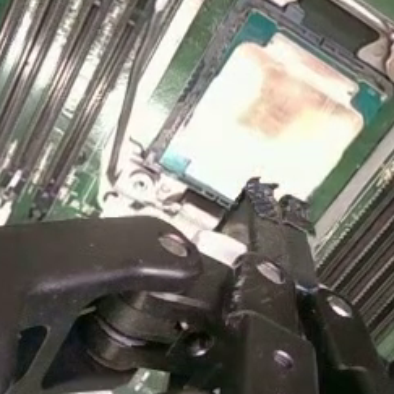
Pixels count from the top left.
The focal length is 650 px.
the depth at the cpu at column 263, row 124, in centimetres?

18.3

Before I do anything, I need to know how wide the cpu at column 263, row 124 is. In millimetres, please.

43

